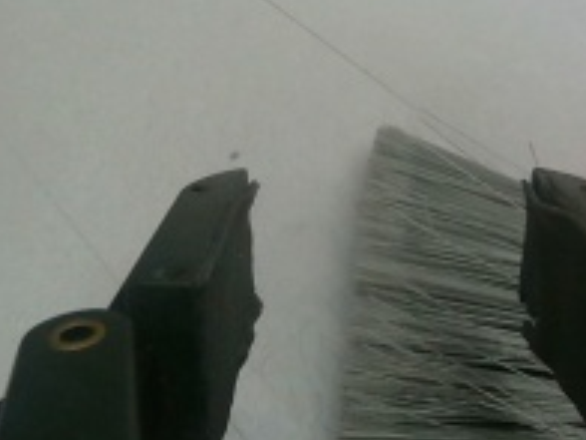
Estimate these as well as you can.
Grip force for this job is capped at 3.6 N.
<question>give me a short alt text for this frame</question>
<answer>Dark gripper jaws above a pale surface with grey bristles near the right jaw.</answer>
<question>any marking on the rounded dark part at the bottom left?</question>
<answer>Yes, it has a brass-coloured ring around a dark hole.</answer>
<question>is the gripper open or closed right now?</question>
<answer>The gripper is open, with a wide gap between its two jaws.</answer>
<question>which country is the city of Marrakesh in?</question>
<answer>Morocco</answer>
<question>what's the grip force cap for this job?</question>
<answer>The grip force is capped at 3.6 N.</answer>
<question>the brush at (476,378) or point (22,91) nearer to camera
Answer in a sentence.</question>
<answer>Pretty sure it's the brush at (476,378).</answer>
